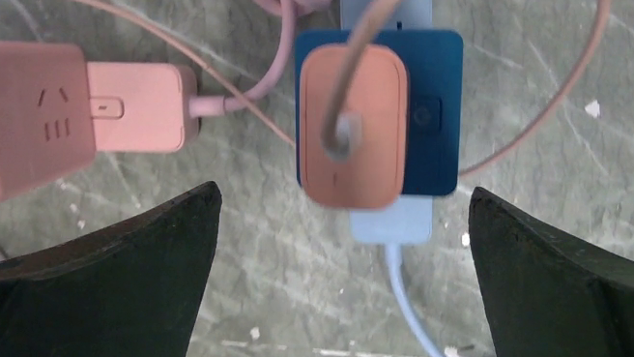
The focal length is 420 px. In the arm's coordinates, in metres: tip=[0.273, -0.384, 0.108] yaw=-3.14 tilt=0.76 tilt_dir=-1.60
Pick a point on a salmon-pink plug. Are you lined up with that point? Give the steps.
Salmon-pink plug: at (352, 124)
Where the gripper would land, going straight down: (347, 153)
Gap right in the picture ≈ 0.003 m
Gap up in the picture ≈ 0.028 m
Picture right, in the arm's axes = (cos(yaw), sin(yaw)) = (cos(-3.14), sin(-3.14)) = (-1.000, -0.002)
Picture up, in the arm's axes = (-sin(yaw), cos(yaw)) = (0.002, -1.000)
Move = gap right * picture right + gap up * picture up = 0.003 * (-1.000, -0.002) + 0.028 * (0.002, -1.000) = (-0.003, -0.028) m
Target = tip + move = (0.273, -0.384) + (-0.003, -0.028) = (0.270, -0.412) m
Length of the move = sqrt((-0.003)^2 + (-0.028)^2) = 0.028 m
Lined up (within 0.02 m)? 0.028 >= 0.02, so no
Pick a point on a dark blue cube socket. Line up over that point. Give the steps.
Dark blue cube socket: at (431, 117)
Where the gripper would land, going straight down: (347, 153)
Gap right in the picture ≈ 0.030 m
Gap up in the picture ≈ 0.027 m
Picture right, in the arm's axes = (cos(yaw), sin(yaw)) = (cos(-3.14), sin(-3.14)) = (-1.000, -0.002)
Picture up, in the arm's axes = (-sin(yaw), cos(yaw)) = (0.002, -1.000)
Move = gap right * picture right + gap up * picture up = 0.030 * (-1.000, -0.002) + 0.027 * (0.002, -1.000) = (-0.030, -0.027) m
Target = tip + move = (0.273, -0.384) + (-0.030, -0.027) = (0.243, -0.411) m
Length of the move = sqrt((-0.030)^2 + (-0.027)^2) = 0.040 m
Lined up before moving (within 0.02 m)? 0.040 >= 0.02, so no
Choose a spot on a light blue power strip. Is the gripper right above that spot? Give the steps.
Light blue power strip: at (392, 223)
Where the gripper would land, going straight down: (347, 153)
Gap right in the picture ≈ 0.025 m
Gap up in the picture ≈ -0.033 m
Picture right, in the arm's axes = (cos(yaw), sin(yaw)) = (cos(-3.14), sin(-3.14)) = (-1.000, -0.002)
Picture up, in the arm's axes = (-sin(yaw), cos(yaw)) = (0.002, -1.000)
Move = gap right * picture right + gap up * picture up = 0.025 * (-1.000, -0.002) + (-0.033) * (0.002, -1.000) = (-0.025, 0.033) m
Target = tip + move = (0.273, -0.384) + (-0.025, 0.033) = (0.248, -0.351) m
Length of the move = sqrt((-0.025)^2 + 0.033^2) = 0.041 m
Lined up (within 0.02 m)? 0.041 >= 0.02, so no
